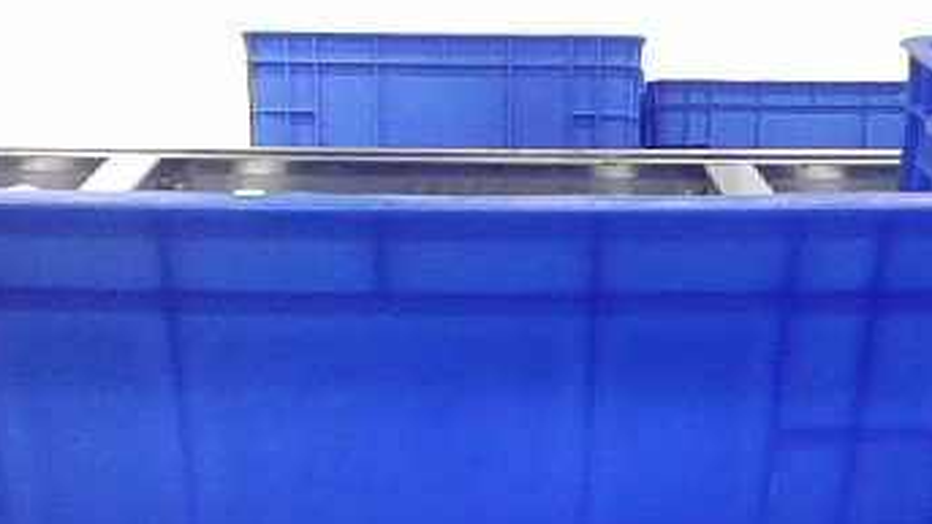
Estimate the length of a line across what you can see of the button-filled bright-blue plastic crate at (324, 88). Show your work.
Physical span ≈ 41.1 cm
Edge pixels: (250, 88), (639, 93)
Span in the image = sqrt((639 - 250)^2 + (93 - 88)^2) = 389 px
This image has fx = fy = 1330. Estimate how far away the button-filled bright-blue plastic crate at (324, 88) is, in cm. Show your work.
Depth = focal length * physical span / span in the image = 1330 * 41.1 / 389 = 140.5 cm
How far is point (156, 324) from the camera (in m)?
0.437
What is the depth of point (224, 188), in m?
1.078
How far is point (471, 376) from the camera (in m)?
0.447
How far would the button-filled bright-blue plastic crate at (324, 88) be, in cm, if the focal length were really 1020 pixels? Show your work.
Depth = focal length * physical span / span in the image = 1020 * 41.1 / 389 = 107.8 cm
